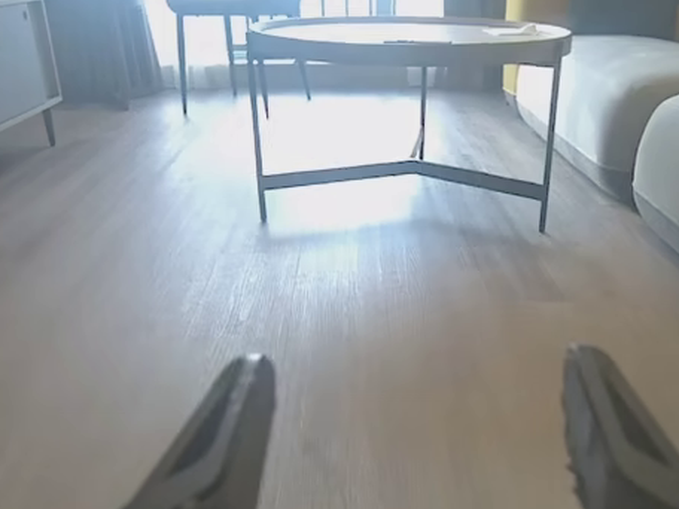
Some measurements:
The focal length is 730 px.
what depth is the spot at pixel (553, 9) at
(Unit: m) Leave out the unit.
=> 2.66
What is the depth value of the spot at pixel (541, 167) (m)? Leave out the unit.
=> 2.18
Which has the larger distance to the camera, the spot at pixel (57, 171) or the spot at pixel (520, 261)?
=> spot at pixel (57, 171)
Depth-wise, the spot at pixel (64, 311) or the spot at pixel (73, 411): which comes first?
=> spot at pixel (73, 411)
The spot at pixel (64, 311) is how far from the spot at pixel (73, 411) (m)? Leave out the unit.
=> 0.36
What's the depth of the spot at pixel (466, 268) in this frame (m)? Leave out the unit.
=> 1.54
